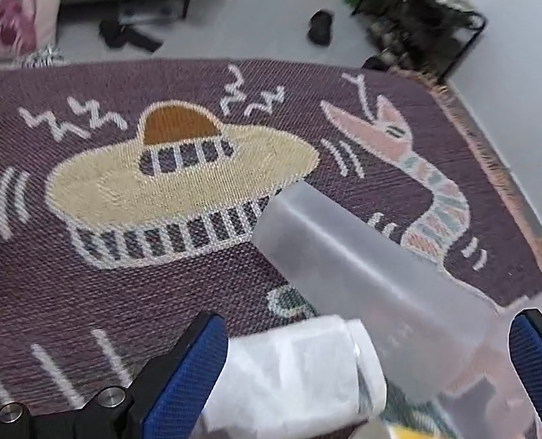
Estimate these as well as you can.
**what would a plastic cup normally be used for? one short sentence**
it's normally used for holding drinks.

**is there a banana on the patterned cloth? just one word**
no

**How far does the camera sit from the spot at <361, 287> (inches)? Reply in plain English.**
Around 9.1 in.

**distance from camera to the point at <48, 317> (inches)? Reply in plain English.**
8.6 in, roughly.

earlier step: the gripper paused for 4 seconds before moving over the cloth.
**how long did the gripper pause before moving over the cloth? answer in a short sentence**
it paused for 4 seconds.

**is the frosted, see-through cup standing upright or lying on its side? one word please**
lying

